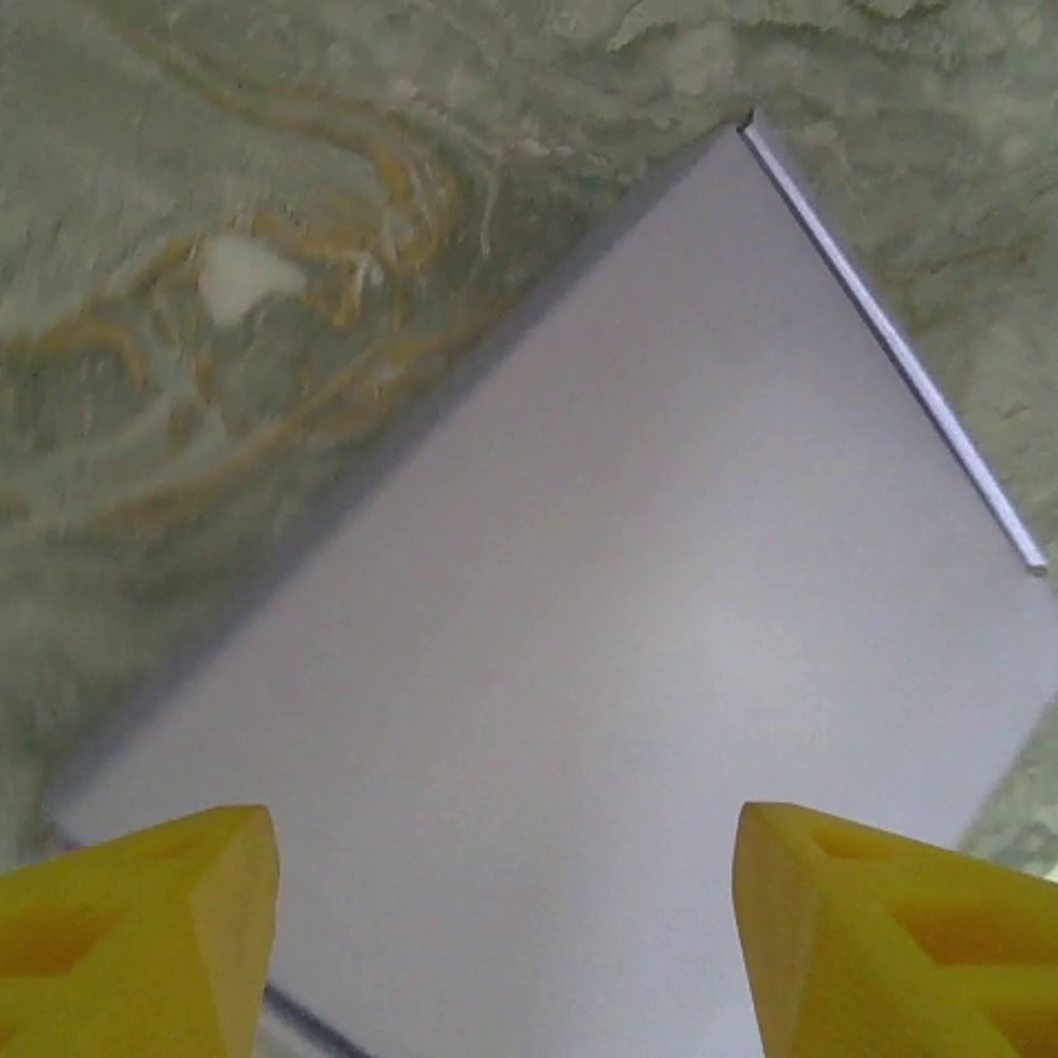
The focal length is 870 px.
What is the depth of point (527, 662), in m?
0.17
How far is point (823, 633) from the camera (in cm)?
19.8
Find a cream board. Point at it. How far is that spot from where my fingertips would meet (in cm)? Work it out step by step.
Where the fingertips would meet: pixel (503, 855), depth ≈ 9.3 cm
Cream board: pixel (688, 571), depth ≈ 18.3 cm
Ahead = object depth - fingertip depth = 18.3 - 9.3 = 9.0 cm
Right of the fingertips ≈ 4.0 cm
Down from the fingertips ≈ -2.6 cm
Distance = sqrt(ahead^2 + right^2 + down^2) = sqrt(9.0^2 + 4.0^2 + (-2.6)^2) = 10.2 cm
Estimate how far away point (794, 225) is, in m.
0.19
